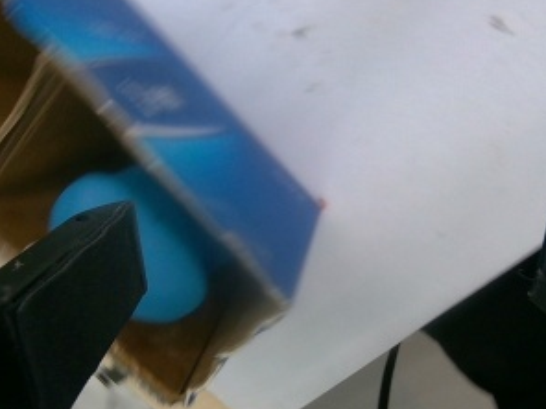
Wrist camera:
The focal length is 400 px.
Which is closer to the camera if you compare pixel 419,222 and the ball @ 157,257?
The ball @ 157,257
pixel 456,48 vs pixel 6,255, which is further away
Pixel 456,48
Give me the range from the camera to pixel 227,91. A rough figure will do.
324 mm
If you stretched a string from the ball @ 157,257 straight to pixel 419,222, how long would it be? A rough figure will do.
223 mm
